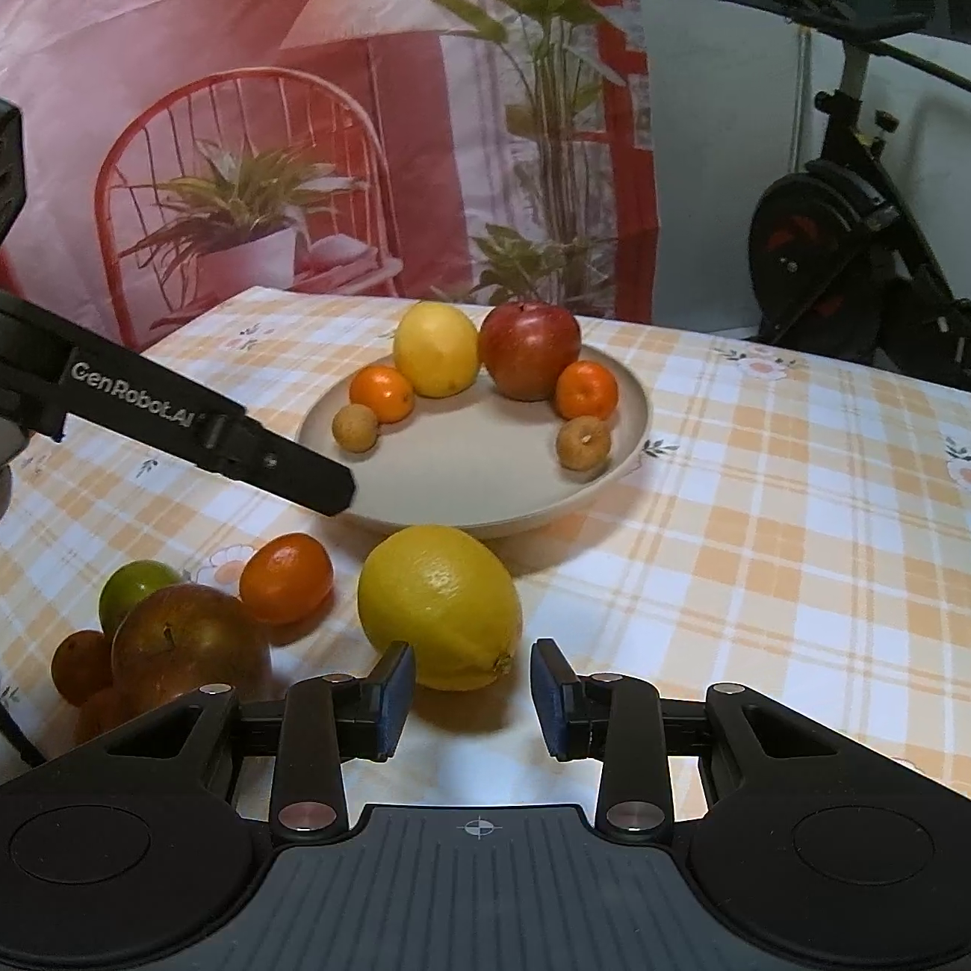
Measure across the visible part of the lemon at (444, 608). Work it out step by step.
Actual size ≈ 5.2 cm
Opposite edges: (372, 550), (511, 662)
Apparent size = sqrt((511 - 372)^2 + (662 - 550)^2) = 179 px
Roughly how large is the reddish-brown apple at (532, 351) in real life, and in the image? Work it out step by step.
Actual size ≈ 5.9 cm
Opposite edges: (479, 351), (579, 351)
Apparent size = 579 - 479 = 100 px
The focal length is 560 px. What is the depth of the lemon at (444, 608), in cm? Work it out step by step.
Distance = focal length * actual size / apparent size = 560 * 5.2 / 179 = 16.3 cm
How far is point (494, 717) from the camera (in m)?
0.192
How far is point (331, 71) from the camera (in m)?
0.538
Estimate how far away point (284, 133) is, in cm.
57.0
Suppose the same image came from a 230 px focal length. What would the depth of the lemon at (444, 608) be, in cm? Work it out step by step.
Distance = focal length * actual size / apparent size = 230 * 5.2 / 179 = 6.7 cm
